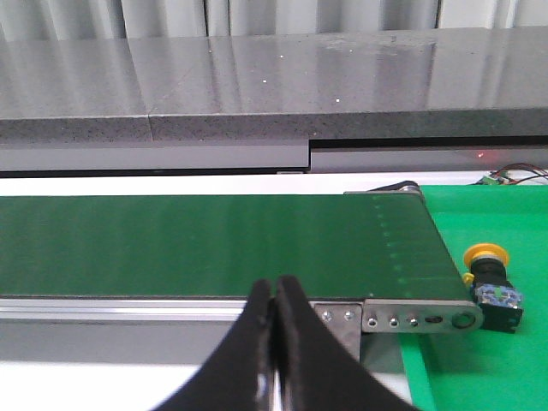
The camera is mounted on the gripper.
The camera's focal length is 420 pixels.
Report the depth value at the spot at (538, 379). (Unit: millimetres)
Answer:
314
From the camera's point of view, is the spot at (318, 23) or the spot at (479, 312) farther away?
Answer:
spot at (318, 23)
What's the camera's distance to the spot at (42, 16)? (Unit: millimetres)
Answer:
1177
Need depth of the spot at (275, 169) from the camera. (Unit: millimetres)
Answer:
633
